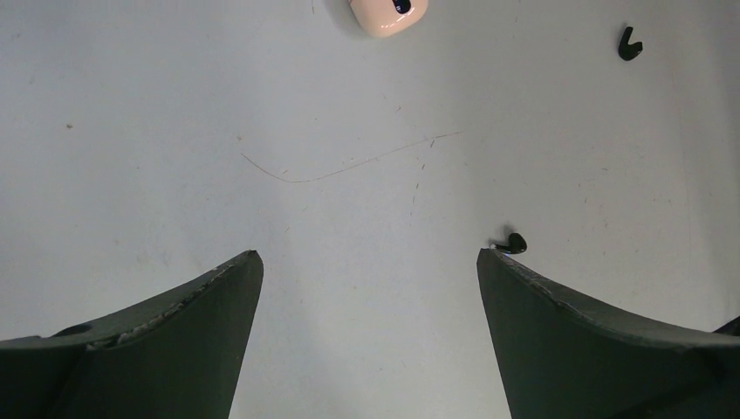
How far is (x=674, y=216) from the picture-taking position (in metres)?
0.409

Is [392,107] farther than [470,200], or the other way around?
[470,200]

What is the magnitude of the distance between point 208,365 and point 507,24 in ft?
1.049

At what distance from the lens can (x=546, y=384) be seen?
9.0 cm

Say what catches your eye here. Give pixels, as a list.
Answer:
- cream charging case [388,13]

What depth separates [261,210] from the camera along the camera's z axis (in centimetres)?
24.9

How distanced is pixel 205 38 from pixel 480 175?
221 millimetres

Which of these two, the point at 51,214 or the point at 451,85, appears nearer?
the point at 51,214

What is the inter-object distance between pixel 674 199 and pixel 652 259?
0.070m

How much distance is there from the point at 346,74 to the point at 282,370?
0.698 ft

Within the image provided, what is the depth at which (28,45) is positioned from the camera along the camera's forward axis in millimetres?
197

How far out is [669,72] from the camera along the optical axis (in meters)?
0.381

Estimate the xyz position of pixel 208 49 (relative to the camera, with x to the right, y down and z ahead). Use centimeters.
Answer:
(-10.0, -9.8, 22.8)

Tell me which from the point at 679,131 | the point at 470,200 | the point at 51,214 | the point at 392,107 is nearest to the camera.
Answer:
the point at 51,214

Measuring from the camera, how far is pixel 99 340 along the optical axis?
0.212 ft

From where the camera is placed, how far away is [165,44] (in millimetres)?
219

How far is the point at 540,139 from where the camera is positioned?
0.329 meters

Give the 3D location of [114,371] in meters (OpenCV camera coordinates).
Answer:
(-0.046, 0.029, 0.066)
